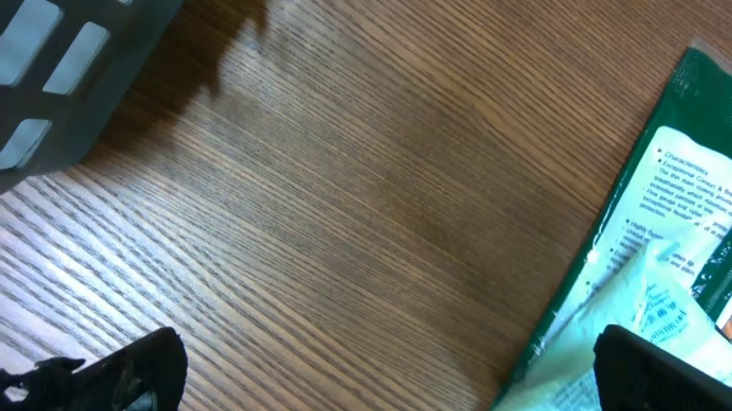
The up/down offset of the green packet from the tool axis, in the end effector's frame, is 0.7 cm up.
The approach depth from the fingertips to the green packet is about 9.8 cm.
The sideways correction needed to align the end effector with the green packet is 14.1 cm to the right.
